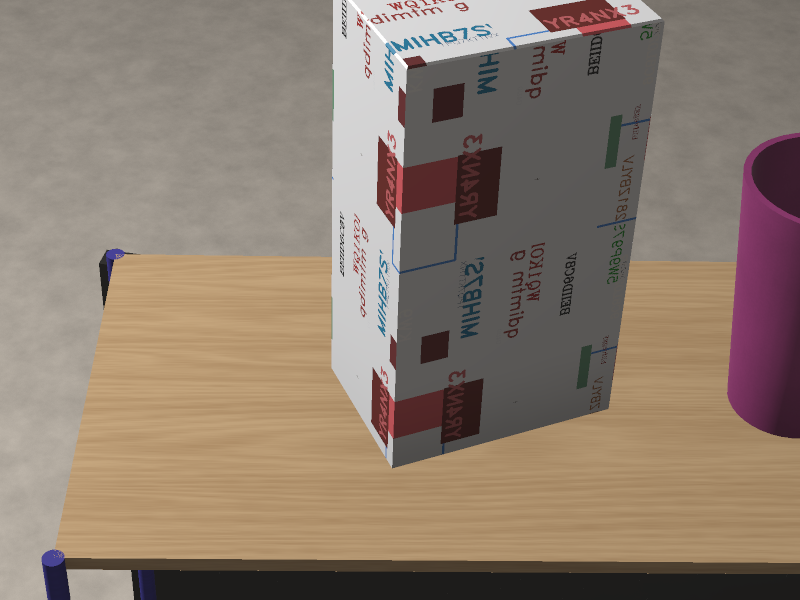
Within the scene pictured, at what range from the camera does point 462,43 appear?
0.536 metres

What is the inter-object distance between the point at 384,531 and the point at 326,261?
0.565 feet

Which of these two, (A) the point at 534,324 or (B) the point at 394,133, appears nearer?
(B) the point at 394,133

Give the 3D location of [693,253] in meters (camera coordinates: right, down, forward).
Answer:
(0.489, -0.078, 2.687)

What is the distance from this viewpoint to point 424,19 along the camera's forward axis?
0.548m

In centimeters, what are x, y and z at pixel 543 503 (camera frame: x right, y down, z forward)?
(5.5, 7.8, 61.9)

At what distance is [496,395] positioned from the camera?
2.069ft

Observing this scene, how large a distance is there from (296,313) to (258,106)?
2350 mm

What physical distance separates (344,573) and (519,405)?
89.6 centimetres

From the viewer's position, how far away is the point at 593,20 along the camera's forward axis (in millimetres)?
551

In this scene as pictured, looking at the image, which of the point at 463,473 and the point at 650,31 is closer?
the point at 650,31

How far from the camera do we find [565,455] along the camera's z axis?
641 millimetres

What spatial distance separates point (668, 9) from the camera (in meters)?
3.378

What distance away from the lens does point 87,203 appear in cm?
275.0

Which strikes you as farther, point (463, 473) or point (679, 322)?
point (679, 322)

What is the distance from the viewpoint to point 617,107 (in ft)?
1.865

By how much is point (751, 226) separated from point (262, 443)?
20.8cm

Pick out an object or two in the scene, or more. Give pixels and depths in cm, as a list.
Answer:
- box (483,210): 57.1 cm
